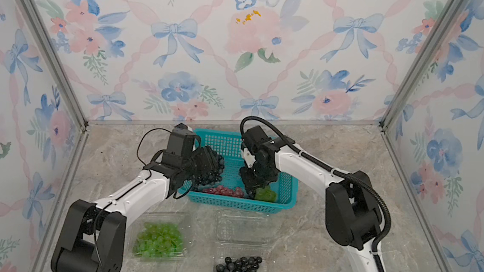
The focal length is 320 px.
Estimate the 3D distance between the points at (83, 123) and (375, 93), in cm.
110.9
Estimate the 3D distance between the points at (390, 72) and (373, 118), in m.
0.23
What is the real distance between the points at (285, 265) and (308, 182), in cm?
32.6
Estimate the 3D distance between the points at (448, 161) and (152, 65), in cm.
97.0
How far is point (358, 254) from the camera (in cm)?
61.9
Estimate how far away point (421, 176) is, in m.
1.07
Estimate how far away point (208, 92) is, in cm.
116.3
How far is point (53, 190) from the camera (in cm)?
106.7
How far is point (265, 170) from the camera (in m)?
0.86
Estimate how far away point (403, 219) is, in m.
0.98
